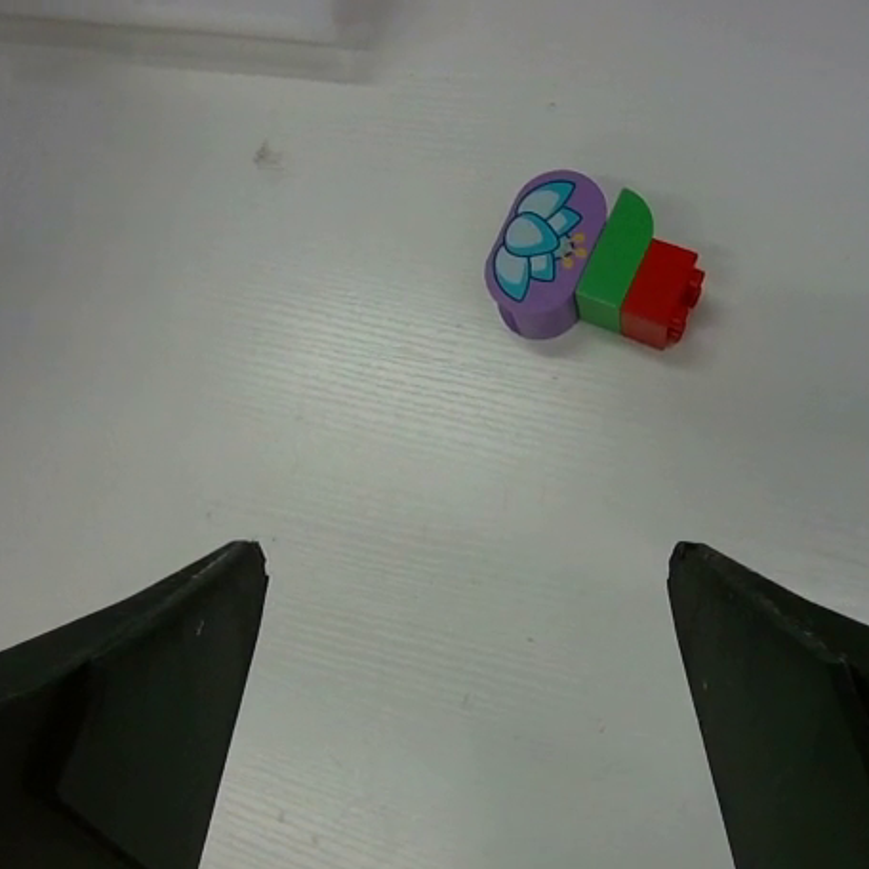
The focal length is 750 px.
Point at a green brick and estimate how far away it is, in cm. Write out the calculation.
Location: (618, 252)
Opposite edges: (594, 322), (638, 195)
Span in the image = √((638 - 594)² + (322 - 195)²) = 134 px
Actual span ≈ 5.2 cm
Distance from the camera = focal length · actual span / span in the image = 750 · 5.2 / 134 = 29.1 cm
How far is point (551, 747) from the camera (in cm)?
29.1
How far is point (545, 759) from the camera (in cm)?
29.1
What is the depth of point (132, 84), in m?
0.393
